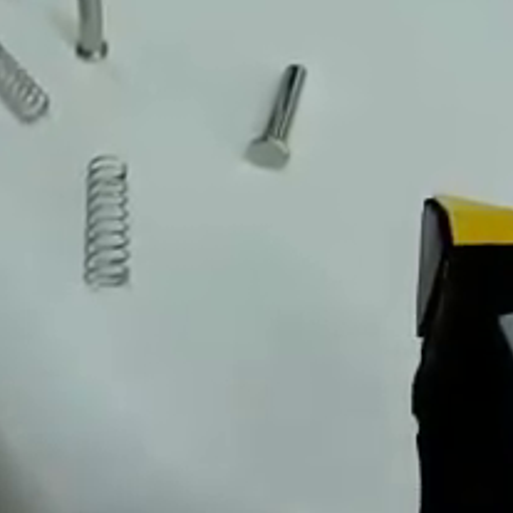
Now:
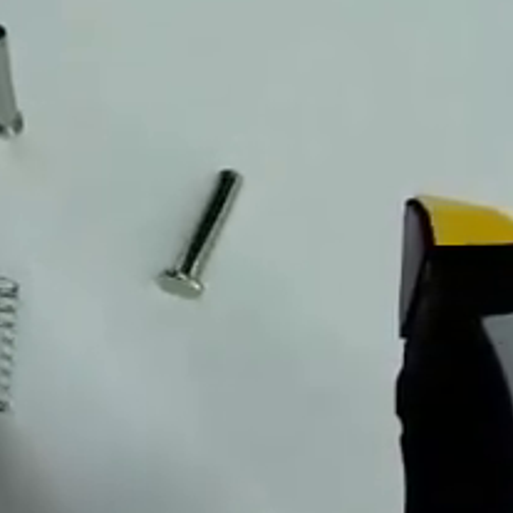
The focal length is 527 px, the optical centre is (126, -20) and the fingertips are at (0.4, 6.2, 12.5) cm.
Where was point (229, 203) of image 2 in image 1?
[298, 87]
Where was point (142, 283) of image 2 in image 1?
[234, 155]
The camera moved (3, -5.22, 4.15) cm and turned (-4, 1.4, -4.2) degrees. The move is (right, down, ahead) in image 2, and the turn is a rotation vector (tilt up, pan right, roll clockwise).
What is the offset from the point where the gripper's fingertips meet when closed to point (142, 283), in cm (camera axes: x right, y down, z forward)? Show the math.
In image 1: (234, 155)
Lens distortion: too large to triangulate
Depth by eye ≈ 17.7 cm
Right of the camera ≈ 0.6 cm
Down from the camera ≈ 11.6 cm
Offset = (right, down, depth) - fingertips = (0.6, 11.6, 17.7) - (0.4, 6.2, 12.5) = (0.2, 5.4, 5.2) cm
Would closing now pinch that exact spot? no
